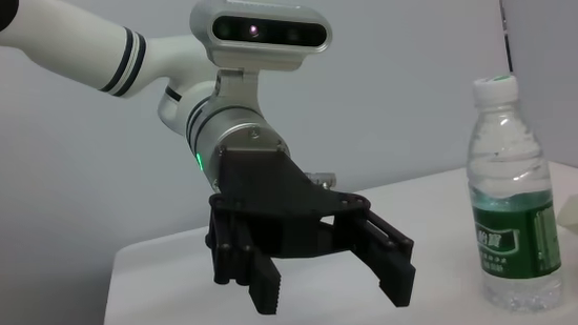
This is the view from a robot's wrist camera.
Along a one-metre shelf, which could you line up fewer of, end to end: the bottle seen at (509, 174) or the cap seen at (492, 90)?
the bottle
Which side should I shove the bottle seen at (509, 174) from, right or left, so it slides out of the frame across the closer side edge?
left
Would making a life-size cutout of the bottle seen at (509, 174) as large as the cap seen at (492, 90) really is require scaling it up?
no
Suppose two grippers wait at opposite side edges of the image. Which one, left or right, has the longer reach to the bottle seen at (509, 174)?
left
